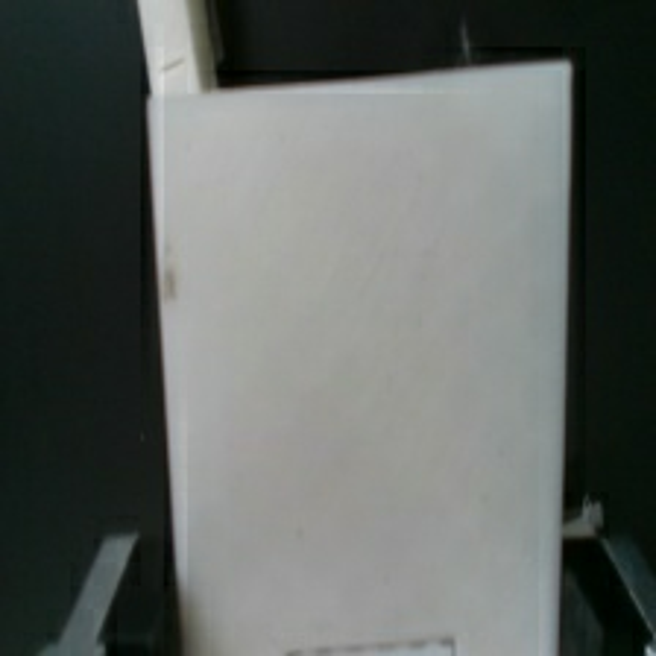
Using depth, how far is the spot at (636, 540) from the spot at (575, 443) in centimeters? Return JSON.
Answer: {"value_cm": 4.4}
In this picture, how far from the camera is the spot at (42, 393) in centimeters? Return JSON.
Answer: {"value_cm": 25.0}
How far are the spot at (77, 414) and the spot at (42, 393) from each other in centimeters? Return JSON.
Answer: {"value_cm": 2.0}
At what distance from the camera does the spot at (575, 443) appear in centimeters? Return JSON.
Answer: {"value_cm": 23.4}
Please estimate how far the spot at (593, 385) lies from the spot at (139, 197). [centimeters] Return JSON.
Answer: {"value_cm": 23.4}
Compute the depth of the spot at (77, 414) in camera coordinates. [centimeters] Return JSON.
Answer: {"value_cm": 25.0}
